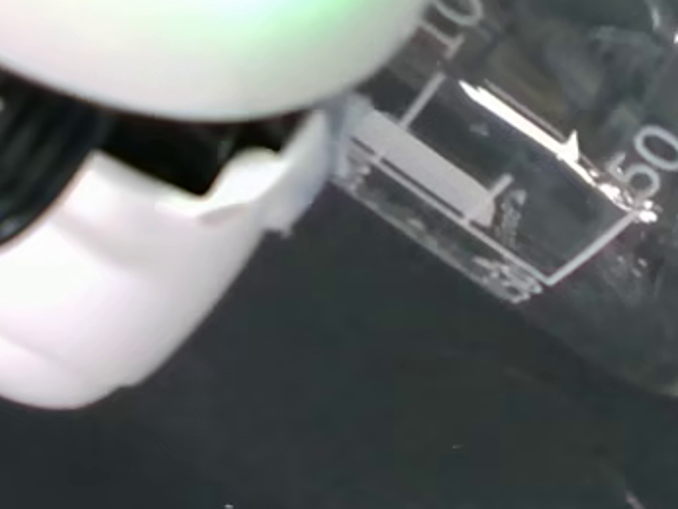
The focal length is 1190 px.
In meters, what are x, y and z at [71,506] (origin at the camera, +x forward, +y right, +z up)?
(0.257, -0.058, -0.055)

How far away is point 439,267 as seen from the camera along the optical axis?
28.8cm

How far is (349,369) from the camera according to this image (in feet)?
0.905

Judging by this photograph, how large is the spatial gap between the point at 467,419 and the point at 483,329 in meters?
0.023

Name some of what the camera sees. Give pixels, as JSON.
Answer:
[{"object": "held beaker", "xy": [665, 175]}]

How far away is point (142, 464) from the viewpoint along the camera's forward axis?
0.860 ft

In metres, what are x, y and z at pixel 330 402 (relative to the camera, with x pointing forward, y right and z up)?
(0.272, -0.002, -0.034)

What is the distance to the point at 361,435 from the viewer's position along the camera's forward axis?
270 millimetres

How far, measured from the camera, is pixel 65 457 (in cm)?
26.1

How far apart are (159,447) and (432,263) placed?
3.09 inches

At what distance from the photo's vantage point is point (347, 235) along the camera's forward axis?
0.289m

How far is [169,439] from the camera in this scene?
0.265m

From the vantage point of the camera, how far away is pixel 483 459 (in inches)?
10.65

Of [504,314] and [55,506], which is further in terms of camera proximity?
[504,314]

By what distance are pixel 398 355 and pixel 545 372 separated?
0.114ft

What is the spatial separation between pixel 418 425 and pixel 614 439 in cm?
4.5
